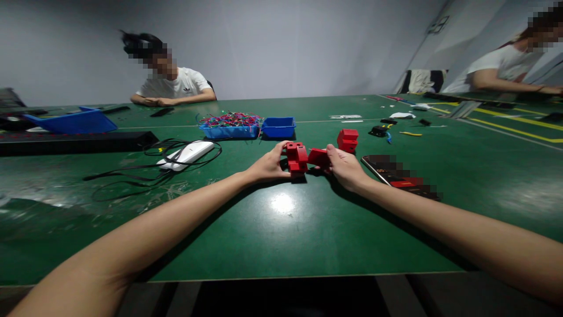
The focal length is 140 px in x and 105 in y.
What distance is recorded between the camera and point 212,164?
0.375 meters

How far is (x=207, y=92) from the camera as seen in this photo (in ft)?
3.675

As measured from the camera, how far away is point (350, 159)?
0.882 ft

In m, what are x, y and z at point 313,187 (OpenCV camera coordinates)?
(0.079, 0.100, 0.298)

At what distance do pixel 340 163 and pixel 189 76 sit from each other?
1482 millimetres

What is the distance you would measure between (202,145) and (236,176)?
230 millimetres

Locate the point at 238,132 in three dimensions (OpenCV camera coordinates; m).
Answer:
(-0.142, -0.099, 0.490)

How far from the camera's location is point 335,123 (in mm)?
600

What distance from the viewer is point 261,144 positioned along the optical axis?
46.6 cm

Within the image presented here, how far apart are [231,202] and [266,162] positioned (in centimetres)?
12.2

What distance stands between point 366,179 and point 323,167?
92 millimetres

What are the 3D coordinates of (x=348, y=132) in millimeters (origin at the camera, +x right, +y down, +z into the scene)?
(199, -76, 381)

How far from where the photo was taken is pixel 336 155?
27.8 cm

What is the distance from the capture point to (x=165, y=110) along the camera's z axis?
897 mm

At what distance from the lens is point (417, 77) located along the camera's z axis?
1594mm

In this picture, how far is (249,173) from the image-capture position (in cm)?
28.0
